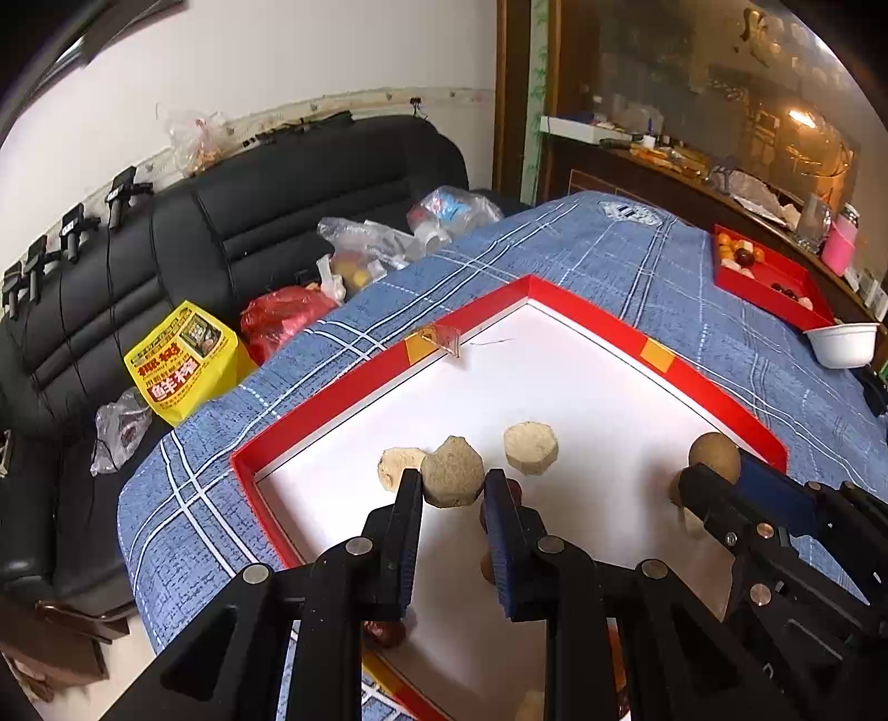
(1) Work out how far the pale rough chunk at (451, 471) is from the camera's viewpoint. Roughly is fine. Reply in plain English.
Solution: In this image, the depth of the pale rough chunk at (451, 471) is roughly 12 centimeters.
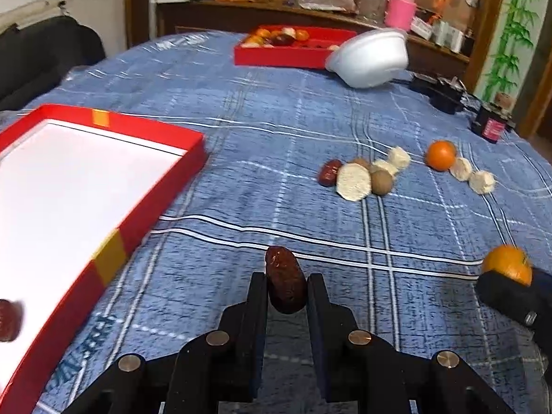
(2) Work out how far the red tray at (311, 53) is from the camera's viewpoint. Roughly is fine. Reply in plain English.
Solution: In this image, the depth of the red tray at (311, 53) is roughly 44 centimeters.
